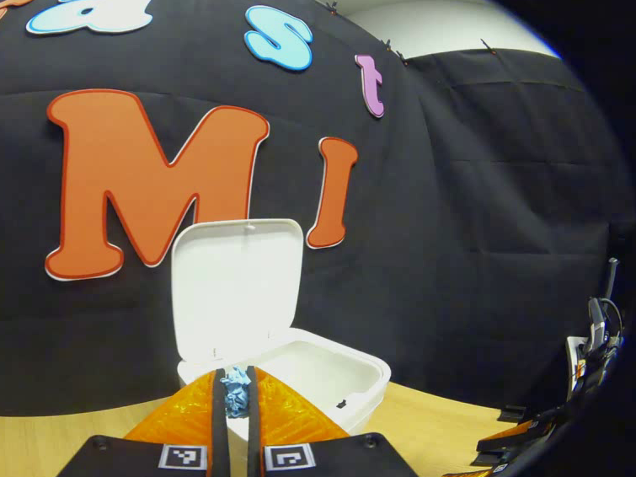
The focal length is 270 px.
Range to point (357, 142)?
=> Around 27.9 inches.
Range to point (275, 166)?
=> Around 19.7 inches.
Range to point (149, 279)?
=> Around 13.8 inches.
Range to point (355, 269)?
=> Around 30.1 inches.
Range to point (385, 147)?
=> Around 32.7 inches.
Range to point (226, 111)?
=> Around 15.7 inches.
